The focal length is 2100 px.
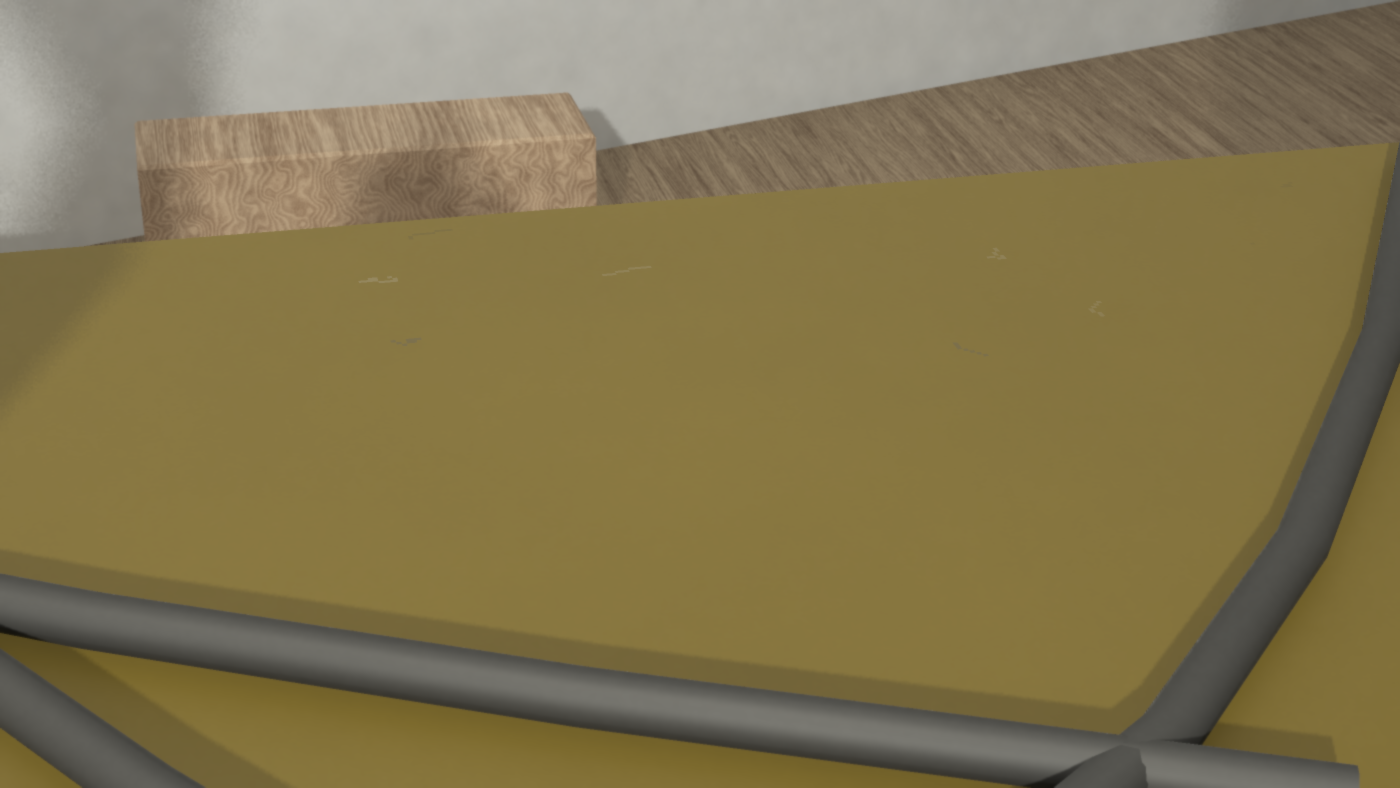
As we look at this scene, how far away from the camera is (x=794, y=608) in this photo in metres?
0.24

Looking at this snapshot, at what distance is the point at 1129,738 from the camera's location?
20.7 cm

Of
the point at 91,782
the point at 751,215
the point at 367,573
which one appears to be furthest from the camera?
the point at 751,215

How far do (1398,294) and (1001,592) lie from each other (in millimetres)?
96

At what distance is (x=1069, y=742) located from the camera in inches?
8.13

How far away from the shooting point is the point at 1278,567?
0.23 meters

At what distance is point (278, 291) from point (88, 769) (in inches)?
4.67

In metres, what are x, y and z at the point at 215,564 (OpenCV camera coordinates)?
(-0.056, 0.020, 0.243)

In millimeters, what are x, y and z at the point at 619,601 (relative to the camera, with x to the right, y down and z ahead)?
(-9, 24, 238)

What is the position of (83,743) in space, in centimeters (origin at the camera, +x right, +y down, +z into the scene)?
(-6.0, 3.4, 20.3)

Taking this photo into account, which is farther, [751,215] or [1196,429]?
[751,215]

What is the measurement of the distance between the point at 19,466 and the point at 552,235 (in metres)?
0.10

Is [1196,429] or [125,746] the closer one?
[125,746]

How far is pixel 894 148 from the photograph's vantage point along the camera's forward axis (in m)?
2.86

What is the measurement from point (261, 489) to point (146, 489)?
14mm

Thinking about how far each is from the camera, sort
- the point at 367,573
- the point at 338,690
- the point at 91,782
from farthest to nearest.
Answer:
1. the point at 367,573
2. the point at 338,690
3. the point at 91,782

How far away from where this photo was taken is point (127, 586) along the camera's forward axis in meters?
0.24

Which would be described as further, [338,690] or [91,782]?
[338,690]

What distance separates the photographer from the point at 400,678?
0.22 metres

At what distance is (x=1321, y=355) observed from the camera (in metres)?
0.30

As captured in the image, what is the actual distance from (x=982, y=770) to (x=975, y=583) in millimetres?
39

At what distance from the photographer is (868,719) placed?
209 mm

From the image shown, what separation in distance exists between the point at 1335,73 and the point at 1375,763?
10.309ft
